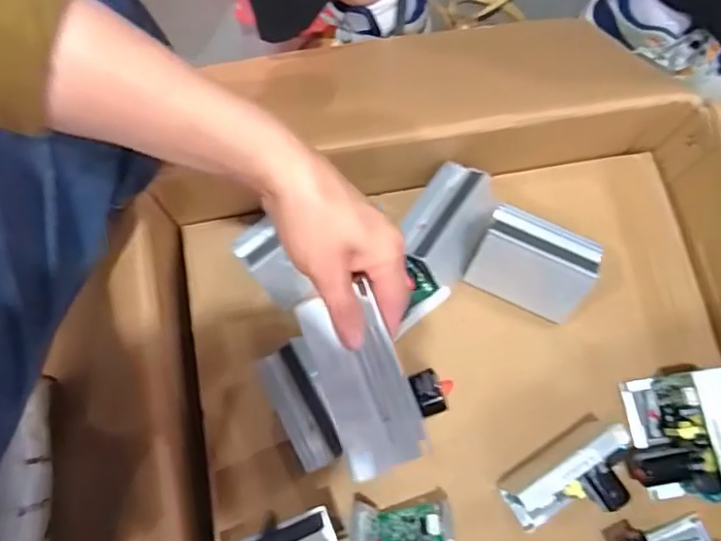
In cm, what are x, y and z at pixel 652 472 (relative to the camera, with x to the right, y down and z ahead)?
(27.1, 18.8, 52.4)

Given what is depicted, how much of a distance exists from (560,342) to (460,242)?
150 millimetres

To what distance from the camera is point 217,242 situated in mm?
606

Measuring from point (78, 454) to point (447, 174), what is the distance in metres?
0.449

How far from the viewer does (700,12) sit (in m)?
0.696

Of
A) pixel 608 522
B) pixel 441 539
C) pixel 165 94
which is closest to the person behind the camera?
pixel 165 94

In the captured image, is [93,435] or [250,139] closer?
[250,139]

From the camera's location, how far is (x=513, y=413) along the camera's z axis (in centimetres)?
56.4

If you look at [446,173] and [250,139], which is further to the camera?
[446,173]

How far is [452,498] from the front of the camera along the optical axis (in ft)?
1.806

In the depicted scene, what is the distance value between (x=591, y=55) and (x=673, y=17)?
22.0 cm

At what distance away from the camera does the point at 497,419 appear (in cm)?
56.2

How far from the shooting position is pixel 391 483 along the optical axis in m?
0.555

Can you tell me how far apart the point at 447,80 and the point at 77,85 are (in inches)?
16.47

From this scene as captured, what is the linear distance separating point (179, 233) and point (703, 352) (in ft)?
1.849

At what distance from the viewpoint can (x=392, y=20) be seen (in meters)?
0.743

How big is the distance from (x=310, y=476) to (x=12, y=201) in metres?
0.357

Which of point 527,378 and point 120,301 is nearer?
point 120,301

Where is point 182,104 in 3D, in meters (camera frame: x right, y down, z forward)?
(-0.091, -0.085, 0.287)

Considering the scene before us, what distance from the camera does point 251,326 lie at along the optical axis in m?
0.586

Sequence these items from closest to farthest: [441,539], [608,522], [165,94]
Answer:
[165,94]
[441,539]
[608,522]

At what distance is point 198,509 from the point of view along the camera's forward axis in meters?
0.521

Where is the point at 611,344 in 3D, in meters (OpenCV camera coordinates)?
(0.262, 0.077, 0.587)
